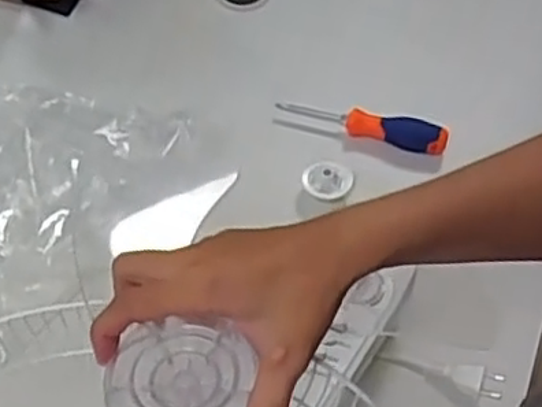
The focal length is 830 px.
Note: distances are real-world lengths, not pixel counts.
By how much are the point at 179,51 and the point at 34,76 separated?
0.565 feet

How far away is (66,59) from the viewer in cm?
94.9

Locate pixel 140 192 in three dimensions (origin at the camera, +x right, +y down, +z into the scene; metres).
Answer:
(-0.125, -0.009, 0.797)

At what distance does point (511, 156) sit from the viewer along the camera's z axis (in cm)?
47.9

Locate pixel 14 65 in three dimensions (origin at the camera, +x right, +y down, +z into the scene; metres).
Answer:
(-0.282, -0.149, 0.934)

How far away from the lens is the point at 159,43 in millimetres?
1002

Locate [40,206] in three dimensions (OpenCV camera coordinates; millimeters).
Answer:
(-220, 4, 798)

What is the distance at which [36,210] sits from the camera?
2.616ft

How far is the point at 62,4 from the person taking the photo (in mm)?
967

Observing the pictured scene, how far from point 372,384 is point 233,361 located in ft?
0.92

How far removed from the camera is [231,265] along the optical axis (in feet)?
1.48

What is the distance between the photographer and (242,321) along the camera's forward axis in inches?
17.56

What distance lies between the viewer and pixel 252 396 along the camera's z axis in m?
0.44

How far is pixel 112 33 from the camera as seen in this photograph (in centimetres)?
98.2
